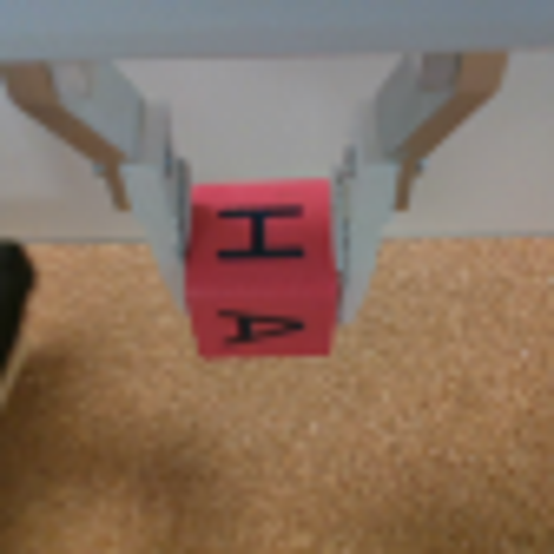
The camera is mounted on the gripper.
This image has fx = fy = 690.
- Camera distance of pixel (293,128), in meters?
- about 0.396 m
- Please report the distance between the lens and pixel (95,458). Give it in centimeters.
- about 35.0 cm
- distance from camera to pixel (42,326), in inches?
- about 16.2 in
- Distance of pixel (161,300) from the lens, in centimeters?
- about 42.1 cm
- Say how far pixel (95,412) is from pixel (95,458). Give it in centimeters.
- about 2.7 cm
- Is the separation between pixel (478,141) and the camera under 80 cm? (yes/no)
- yes
